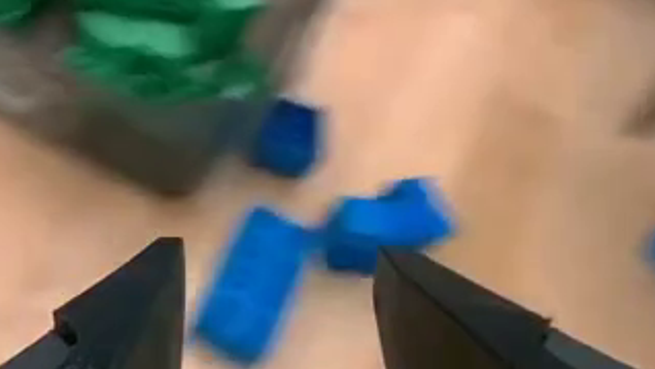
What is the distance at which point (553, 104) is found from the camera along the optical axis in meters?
0.474

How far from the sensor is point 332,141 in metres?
0.361

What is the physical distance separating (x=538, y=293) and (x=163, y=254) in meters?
0.308

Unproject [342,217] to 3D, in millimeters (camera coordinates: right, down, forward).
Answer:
(6, 14, 299)

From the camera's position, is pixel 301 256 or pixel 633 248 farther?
pixel 633 248

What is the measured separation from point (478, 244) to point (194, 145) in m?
0.174

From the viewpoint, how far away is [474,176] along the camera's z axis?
0.398 metres

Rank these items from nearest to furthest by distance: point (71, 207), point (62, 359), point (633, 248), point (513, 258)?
point (62, 359) < point (71, 207) < point (513, 258) < point (633, 248)

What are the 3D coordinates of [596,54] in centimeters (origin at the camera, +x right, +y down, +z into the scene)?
(19.9, -9.9, 53.8)

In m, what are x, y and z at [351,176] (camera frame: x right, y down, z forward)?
(0.011, -0.004, 0.353)

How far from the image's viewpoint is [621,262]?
41.5 cm

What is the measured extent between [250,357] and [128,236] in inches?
2.80

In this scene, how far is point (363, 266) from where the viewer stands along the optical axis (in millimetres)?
317

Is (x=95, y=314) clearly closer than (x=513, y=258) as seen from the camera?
Yes

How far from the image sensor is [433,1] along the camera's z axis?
48.2 cm

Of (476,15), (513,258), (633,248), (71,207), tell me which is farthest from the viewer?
(476,15)

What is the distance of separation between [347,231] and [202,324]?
3.02 inches

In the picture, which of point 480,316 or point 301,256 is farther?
point 301,256

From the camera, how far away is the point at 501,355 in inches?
2.85

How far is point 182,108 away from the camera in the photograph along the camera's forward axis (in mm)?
244

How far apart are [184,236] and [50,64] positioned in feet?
0.306

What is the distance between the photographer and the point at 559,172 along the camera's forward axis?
436 millimetres

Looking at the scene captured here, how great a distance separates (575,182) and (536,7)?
0.551 feet
